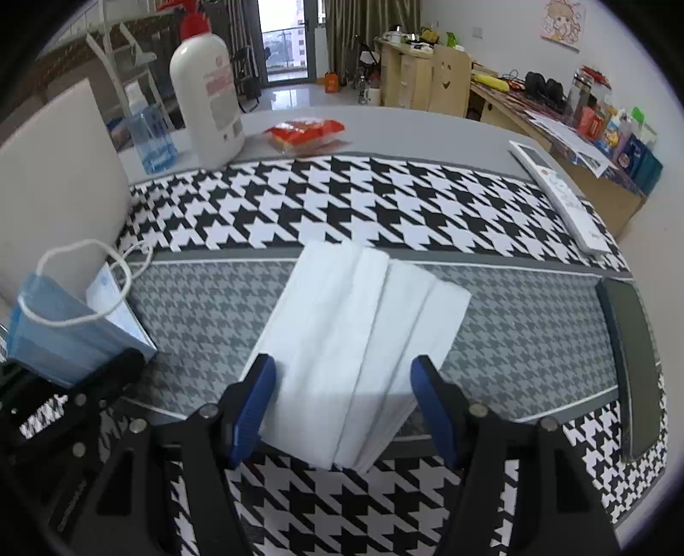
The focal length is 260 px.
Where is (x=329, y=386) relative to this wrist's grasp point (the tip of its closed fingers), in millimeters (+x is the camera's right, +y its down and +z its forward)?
(-7, 8, -12)

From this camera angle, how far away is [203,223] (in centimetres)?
18.5

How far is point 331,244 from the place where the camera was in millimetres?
158

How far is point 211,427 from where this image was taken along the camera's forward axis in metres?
0.067

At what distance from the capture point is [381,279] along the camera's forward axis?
142 millimetres

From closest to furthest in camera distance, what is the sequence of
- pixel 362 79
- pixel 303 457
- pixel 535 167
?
pixel 303 457, pixel 535 167, pixel 362 79

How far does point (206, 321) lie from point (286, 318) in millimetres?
52

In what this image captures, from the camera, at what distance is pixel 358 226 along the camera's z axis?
178 millimetres

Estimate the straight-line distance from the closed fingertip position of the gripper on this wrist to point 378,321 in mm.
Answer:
28

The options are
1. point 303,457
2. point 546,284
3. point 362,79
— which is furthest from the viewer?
point 362,79

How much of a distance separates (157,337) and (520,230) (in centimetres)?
28.4

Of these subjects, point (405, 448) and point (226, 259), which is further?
point (226, 259)

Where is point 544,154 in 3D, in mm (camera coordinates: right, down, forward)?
(325, -221, 282)

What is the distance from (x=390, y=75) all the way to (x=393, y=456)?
252.5 cm

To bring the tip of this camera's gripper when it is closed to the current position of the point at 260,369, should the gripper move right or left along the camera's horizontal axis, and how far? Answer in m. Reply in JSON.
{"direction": "left", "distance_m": 0.035}

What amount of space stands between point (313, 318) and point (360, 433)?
62 millimetres

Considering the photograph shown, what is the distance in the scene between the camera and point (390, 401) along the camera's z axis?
0.388 ft

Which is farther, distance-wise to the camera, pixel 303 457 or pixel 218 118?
pixel 218 118

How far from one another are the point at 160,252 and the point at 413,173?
22.6 centimetres

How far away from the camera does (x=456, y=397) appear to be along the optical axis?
0.270 feet

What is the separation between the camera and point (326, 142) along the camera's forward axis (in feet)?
0.747

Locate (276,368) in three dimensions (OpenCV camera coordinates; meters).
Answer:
(-0.032, 0.037, 0.121)

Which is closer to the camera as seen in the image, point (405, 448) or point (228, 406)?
point (228, 406)

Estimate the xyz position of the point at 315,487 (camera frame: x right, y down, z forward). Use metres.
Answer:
(-0.012, 0.090, 0.096)

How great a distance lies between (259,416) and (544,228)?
264mm

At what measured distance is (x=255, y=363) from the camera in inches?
4.19

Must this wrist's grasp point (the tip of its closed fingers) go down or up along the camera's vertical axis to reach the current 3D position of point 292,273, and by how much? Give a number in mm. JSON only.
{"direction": "up", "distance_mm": 48}
